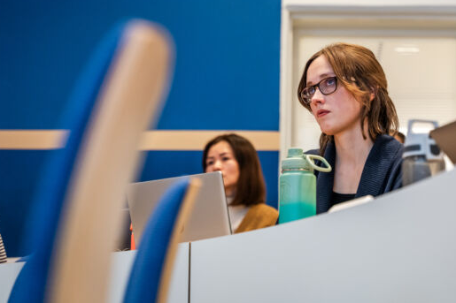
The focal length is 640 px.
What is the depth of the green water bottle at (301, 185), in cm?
131.0
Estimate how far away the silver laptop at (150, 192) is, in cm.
153.2
